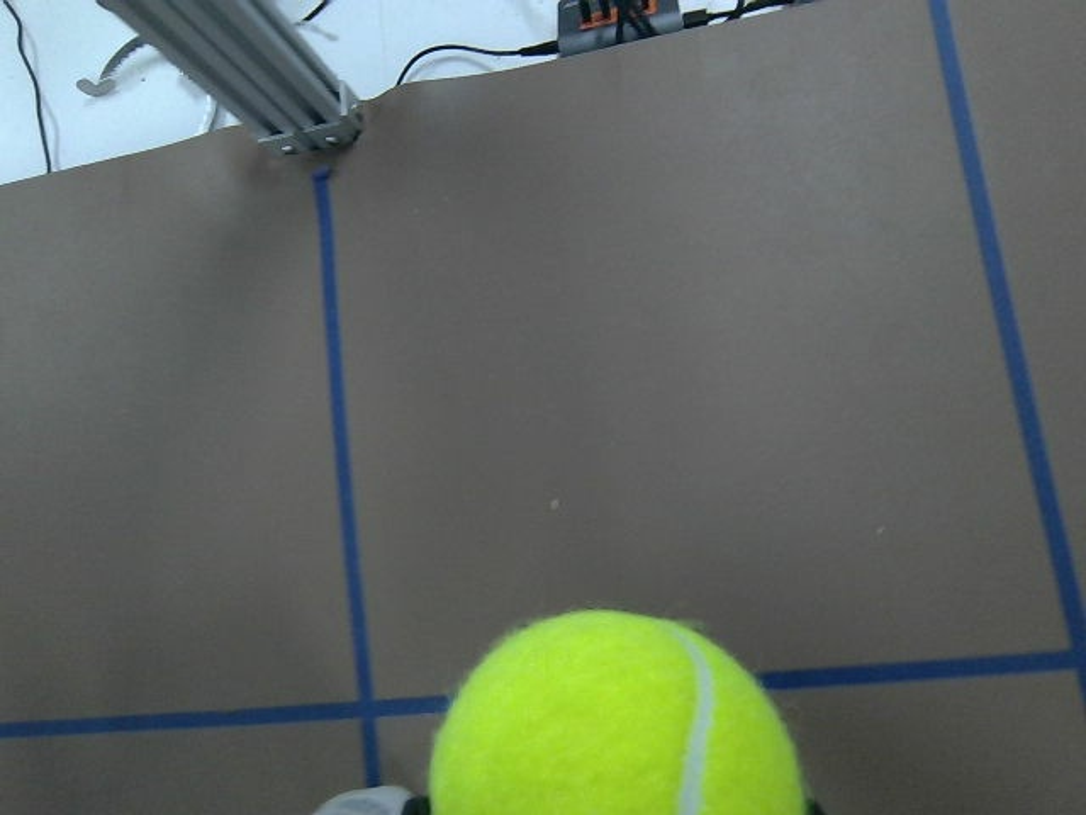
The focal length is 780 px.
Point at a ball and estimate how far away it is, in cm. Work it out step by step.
Location: (601, 712)
Endpoints: (448, 712), (776, 712)
Size in the image = 776 - 448 = 328 px
True size ≈ 6.1 cm
Depth = focal length × true size / size in the image = 780 × 6.1 / 328 = 14.5 cm
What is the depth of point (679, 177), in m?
0.484
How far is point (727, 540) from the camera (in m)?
0.446
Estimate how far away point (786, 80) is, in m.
0.478
